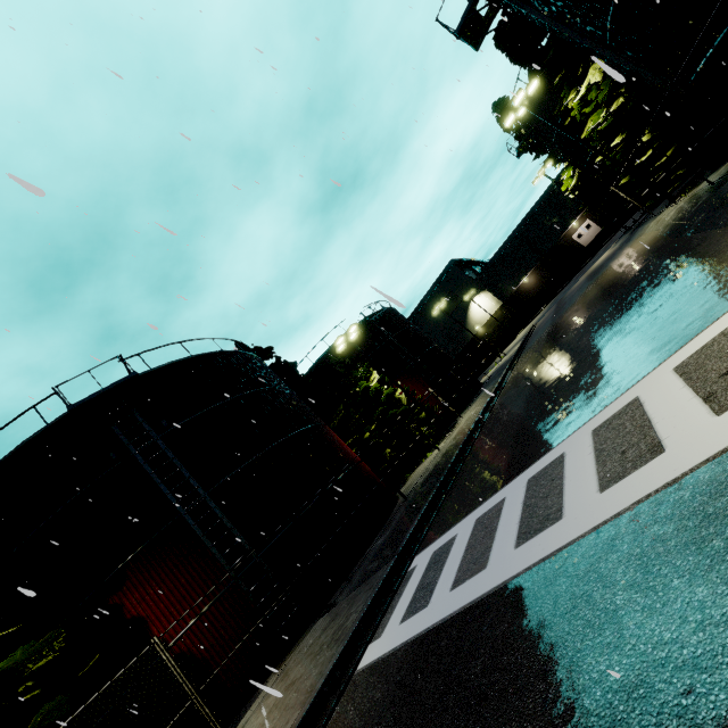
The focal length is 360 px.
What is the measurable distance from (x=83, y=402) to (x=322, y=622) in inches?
430

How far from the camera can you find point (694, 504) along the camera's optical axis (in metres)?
2.97

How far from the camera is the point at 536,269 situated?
5769 centimetres

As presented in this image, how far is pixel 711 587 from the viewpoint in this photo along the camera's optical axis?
234cm

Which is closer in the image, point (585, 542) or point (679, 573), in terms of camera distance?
point (679, 573)

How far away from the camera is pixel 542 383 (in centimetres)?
1213

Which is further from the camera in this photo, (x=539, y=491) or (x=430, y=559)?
(x=430, y=559)

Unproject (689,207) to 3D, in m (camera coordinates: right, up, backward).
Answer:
(12.51, 6.01, -13.98)

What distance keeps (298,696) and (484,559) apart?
4.73m

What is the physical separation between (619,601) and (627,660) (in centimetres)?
50

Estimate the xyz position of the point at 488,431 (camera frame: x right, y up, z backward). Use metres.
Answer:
(4.66, -2.53, -13.62)

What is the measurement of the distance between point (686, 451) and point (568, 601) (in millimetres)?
1852

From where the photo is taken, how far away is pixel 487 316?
194 ft

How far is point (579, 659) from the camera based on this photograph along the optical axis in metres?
2.75

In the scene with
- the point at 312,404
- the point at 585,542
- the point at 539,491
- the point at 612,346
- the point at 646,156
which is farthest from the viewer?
the point at 312,404

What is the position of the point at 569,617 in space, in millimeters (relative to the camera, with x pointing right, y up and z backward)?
(1780, -2195, -3156)

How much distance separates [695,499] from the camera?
299cm

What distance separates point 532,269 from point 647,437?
2287 inches

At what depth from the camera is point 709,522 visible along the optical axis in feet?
8.93

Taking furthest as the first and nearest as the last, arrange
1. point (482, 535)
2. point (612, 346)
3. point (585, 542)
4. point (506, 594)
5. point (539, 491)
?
point (612, 346), point (482, 535), point (539, 491), point (506, 594), point (585, 542)

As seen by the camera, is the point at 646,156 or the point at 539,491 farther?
the point at 646,156

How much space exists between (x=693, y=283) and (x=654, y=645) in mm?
7509

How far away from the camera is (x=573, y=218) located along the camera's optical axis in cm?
5053
